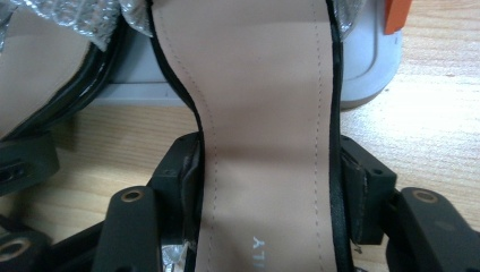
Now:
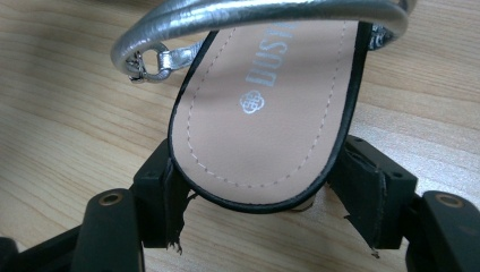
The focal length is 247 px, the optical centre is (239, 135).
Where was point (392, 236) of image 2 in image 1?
on the gripper
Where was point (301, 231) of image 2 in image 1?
out of view
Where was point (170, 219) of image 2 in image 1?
on the gripper
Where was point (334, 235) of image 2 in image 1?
out of view
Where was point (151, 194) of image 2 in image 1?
on the gripper
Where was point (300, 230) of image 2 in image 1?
out of view
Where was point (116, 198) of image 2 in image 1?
on the gripper
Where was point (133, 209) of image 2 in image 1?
on the gripper
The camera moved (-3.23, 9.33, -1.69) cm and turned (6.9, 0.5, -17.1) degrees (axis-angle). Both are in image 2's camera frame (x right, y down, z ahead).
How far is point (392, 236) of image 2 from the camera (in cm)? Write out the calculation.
In image 1: it moves with the camera, so can't triangulate
Depth ≈ 6.8 cm
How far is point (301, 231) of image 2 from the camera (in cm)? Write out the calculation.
In image 1: out of view, so can't triangulate
Depth ≈ 10.7 cm
